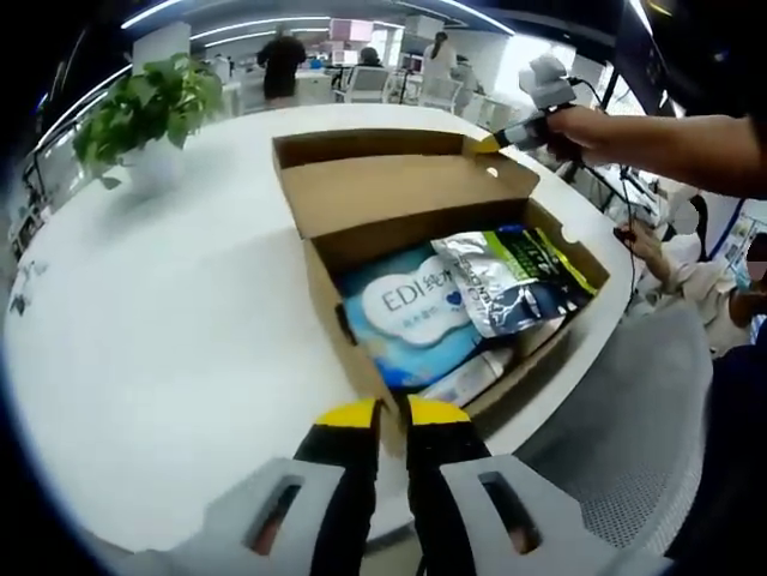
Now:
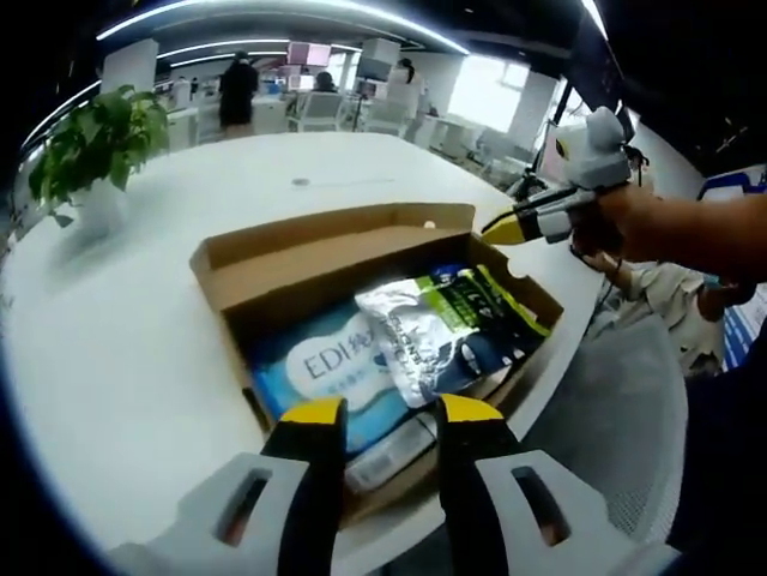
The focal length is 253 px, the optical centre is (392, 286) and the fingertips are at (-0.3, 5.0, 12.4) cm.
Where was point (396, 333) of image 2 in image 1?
[467, 275]
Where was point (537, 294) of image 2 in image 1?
[587, 258]
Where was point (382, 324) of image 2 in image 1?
[456, 266]
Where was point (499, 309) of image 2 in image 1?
[554, 266]
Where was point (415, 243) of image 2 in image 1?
[482, 199]
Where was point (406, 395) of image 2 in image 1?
[479, 327]
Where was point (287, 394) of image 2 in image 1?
[364, 326]
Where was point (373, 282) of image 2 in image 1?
[445, 230]
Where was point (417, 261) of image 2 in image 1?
[483, 216]
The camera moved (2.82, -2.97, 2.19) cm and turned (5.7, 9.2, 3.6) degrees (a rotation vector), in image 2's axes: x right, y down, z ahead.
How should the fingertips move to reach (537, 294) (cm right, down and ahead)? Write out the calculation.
Same point in image 1: (587, 258)
Lens distortion: too large to triangulate
Depth ≈ 26.0 cm
Right of the camera ≈ 16.8 cm
Down from the camera ≈ 0.9 cm
Offset = (right, down, depth) - fingertips = (16.8, 0.9, 26.0) - (-0.3, 5.0, 12.4) = (17.1, -4.1, 13.6) cm
Is that point where the fingertips would close? no
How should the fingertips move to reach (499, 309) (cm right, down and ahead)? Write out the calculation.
Same point in image 1: (554, 266)
Lens distortion: too large to triangulate
Depth ≈ 23.9 cm
Right of the camera ≈ 10.7 cm
Down from the camera ≈ 2.3 cm
Offset = (right, down, depth) - fingertips = (10.7, 2.3, 23.9) - (-0.3, 5.0, 12.4) = (11.0, -2.7, 11.5) cm
Is that point where the fingertips would close? no
